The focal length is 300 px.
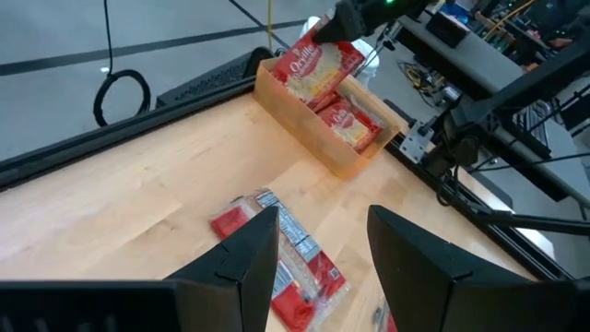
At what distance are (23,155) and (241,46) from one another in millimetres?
2171

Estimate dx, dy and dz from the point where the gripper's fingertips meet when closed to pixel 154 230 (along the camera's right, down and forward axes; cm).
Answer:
(-16.6, 4.8, 21.5)

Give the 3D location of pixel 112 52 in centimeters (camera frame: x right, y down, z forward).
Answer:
(-102.3, -64.4, 163.1)

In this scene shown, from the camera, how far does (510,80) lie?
2.905 ft

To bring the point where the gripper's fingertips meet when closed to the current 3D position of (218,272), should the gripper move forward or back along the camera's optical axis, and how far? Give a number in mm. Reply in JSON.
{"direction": "back", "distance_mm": 49}

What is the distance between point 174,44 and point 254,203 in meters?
1.895

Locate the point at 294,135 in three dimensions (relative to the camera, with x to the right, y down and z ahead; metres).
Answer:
(-0.005, -0.059, 0.528)

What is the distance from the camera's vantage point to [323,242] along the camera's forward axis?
41.5 centimetres

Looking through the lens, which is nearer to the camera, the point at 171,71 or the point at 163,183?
the point at 163,183

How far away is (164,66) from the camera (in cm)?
174.0

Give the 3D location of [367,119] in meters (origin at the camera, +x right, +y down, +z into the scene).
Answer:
(0.140, -0.099, 0.599)

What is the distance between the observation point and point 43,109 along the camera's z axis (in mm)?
1252

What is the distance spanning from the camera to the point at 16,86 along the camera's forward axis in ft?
4.134

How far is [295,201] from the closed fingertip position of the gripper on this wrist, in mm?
332

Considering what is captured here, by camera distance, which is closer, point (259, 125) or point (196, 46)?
point (259, 125)

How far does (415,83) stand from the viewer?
3.311 metres

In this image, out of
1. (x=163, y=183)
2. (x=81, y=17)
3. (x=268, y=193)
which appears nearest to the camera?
(x=163, y=183)

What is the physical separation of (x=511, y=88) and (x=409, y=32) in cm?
44.0

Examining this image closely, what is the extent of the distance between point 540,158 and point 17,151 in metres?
1.758

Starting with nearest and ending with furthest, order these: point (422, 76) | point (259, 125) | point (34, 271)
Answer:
point (34, 271) < point (259, 125) < point (422, 76)

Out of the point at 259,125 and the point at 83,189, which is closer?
the point at 83,189

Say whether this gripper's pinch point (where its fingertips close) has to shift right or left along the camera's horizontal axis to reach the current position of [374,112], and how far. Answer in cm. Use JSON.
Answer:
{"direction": "right", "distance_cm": 14.5}

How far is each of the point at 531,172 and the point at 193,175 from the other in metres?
0.927

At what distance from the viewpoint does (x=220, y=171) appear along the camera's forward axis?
0.413 m

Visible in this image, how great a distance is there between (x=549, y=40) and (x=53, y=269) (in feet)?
12.458

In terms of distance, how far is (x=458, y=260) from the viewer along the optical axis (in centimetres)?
6.4

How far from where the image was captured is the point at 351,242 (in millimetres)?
438
